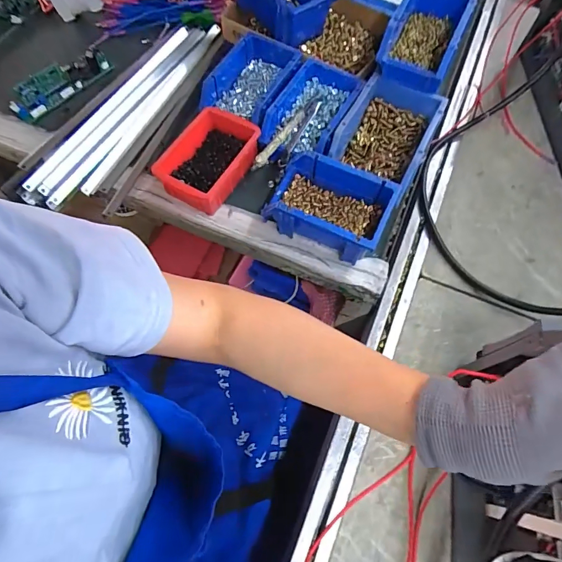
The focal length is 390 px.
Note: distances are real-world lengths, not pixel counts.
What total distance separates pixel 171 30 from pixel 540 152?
68.2 centimetres

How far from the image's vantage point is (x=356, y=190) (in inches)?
21.34

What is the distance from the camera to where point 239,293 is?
34.3 centimetres

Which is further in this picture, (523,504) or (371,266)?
(371,266)

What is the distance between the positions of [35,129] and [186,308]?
0.52 metres

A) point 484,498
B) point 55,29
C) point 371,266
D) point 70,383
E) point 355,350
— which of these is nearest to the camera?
point 70,383

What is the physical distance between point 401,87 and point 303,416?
538 mm

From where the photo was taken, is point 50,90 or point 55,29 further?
point 55,29

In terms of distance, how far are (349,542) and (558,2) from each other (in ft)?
3.12

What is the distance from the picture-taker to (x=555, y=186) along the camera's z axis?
62.8cm

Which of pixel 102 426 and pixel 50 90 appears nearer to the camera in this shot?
pixel 102 426

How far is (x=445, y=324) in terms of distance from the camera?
524mm

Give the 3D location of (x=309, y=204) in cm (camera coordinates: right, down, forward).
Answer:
(4.1, -11.0, 55.3)

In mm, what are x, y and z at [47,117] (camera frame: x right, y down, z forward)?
(-376, -265, 630)

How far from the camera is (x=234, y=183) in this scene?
572 millimetres

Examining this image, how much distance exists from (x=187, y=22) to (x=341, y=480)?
783 millimetres

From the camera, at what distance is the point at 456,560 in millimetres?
424

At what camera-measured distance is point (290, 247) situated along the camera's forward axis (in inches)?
21.65

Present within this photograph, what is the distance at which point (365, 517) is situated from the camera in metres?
0.44

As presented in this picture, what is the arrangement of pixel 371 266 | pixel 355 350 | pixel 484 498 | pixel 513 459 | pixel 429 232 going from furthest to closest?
pixel 429 232 > pixel 371 266 > pixel 484 498 > pixel 355 350 > pixel 513 459

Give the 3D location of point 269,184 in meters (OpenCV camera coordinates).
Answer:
(-0.018, -0.147, 0.587)

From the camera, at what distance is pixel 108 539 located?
22.0 cm

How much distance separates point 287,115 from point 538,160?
0.43 meters
